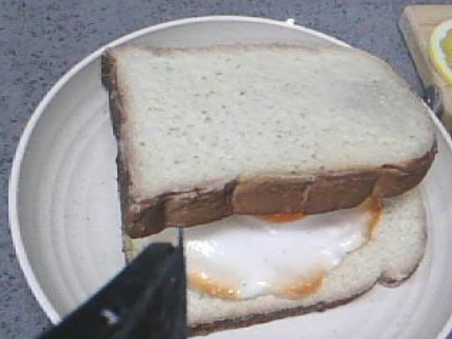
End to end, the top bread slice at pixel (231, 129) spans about 139 millimetres.
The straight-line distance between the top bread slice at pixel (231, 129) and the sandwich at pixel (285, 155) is 25 millimetres.
